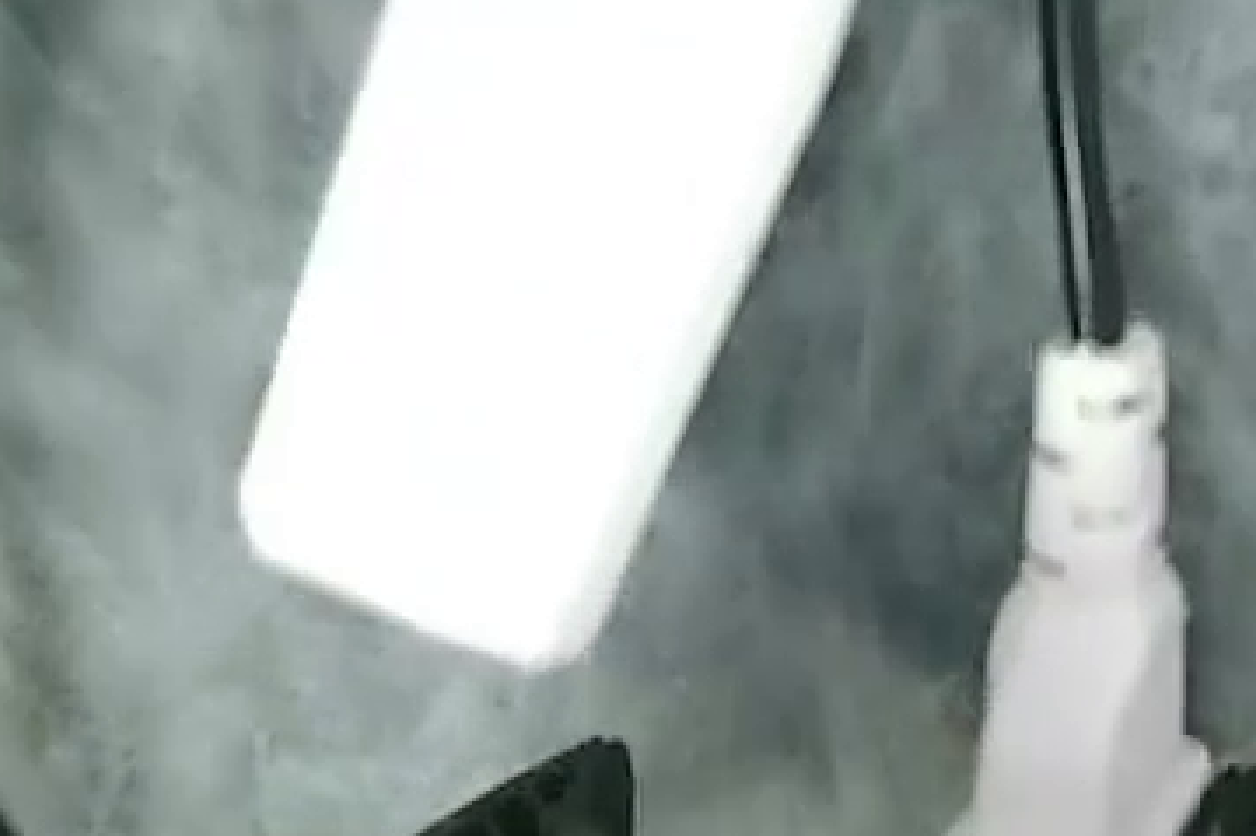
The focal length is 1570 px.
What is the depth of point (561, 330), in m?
0.086
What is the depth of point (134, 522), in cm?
12.1
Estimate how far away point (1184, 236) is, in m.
0.112
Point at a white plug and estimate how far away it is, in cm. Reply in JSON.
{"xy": [1089, 764], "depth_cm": 11.9}
